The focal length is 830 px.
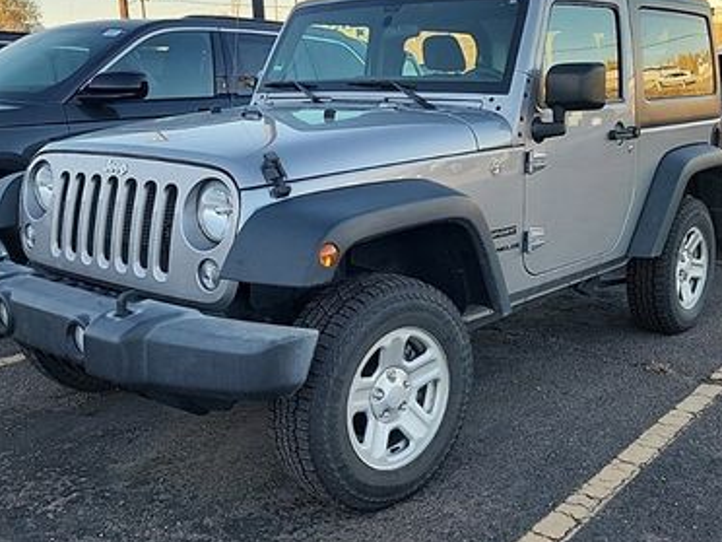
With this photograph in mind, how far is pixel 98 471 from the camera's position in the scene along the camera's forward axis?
3.35m

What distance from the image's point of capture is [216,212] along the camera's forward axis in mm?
2708

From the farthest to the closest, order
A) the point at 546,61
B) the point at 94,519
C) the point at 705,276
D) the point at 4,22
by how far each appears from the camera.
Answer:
1. the point at 4,22
2. the point at 705,276
3. the point at 546,61
4. the point at 94,519

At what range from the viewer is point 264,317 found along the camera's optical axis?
2922mm

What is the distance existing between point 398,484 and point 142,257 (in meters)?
1.20

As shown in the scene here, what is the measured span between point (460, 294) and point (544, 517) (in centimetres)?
95

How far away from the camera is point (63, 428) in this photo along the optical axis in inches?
148

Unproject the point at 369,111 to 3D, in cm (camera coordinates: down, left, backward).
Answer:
(-68, -4, -350)

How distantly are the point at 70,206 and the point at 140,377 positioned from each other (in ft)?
3.05

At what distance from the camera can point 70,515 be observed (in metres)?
3.04

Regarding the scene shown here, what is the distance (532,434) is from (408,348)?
87 centimetres

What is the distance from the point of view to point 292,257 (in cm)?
250

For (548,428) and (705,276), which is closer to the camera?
(548,428)

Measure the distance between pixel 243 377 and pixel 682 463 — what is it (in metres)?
1.88

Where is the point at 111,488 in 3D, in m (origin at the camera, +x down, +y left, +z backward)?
(0.82, 0.94, -3.21)

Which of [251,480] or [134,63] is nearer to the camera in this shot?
[251,480]

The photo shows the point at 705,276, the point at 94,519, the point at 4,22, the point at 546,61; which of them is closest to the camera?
the point at 94,519

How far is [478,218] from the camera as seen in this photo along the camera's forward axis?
3.13 m

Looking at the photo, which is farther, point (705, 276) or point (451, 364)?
point (705, 276)

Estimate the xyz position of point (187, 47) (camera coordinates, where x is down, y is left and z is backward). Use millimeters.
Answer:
(-1568, 1217, -5766)

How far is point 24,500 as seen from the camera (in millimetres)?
3147

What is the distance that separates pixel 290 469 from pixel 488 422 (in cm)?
119

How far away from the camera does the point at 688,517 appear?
114 inches
